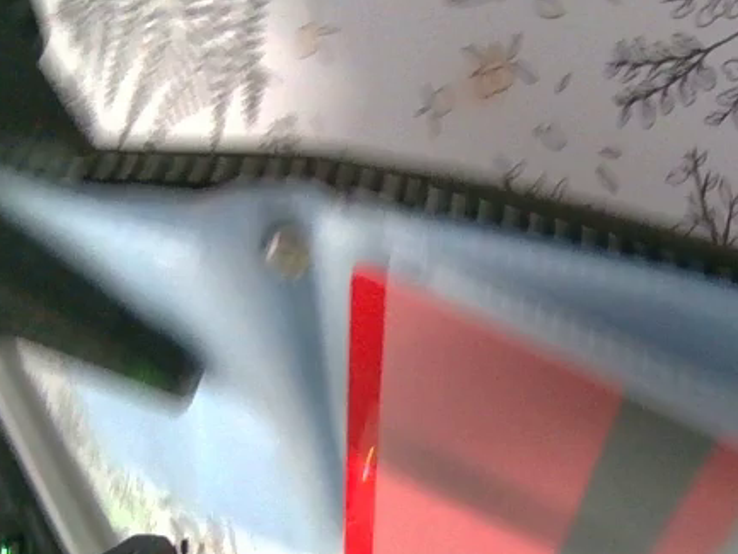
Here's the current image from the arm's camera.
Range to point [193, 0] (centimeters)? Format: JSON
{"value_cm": 23.4}
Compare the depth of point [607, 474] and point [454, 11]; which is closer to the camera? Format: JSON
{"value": "point [607, 474]"}
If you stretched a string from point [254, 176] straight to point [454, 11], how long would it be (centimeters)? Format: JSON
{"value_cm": 8.0}
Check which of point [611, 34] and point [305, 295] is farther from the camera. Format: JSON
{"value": "point [611, 34]"}
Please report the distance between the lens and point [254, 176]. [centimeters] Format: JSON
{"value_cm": 9.1}
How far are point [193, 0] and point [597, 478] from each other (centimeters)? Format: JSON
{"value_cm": 19.8}
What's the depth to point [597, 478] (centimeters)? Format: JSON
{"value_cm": 8.7}
